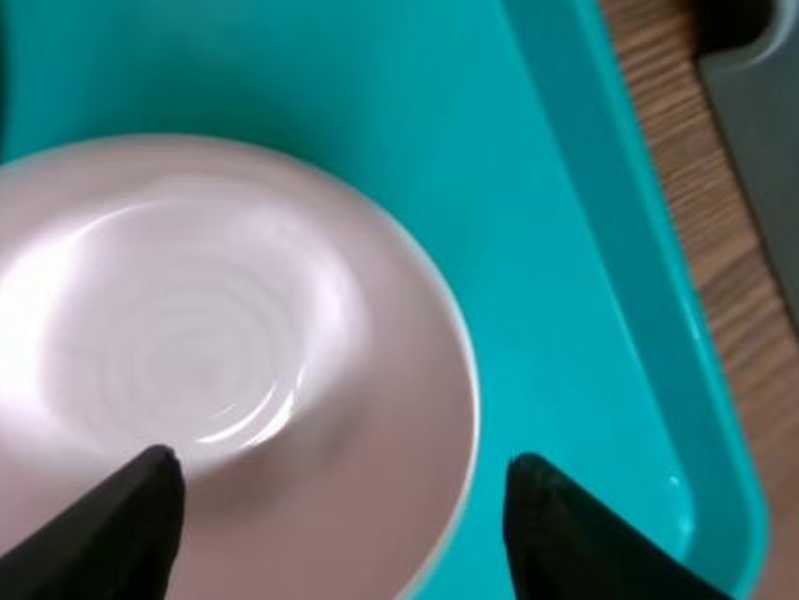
Question: Quick check: is the teal tray at pixel <385, 46> to the right of the end effector?
[A] Yes [B] No
Answer: A

Question: Approaching the teal tray at pixel <385, 46>: gripper up or down in frame?
[A] up [B] down
Answer: A

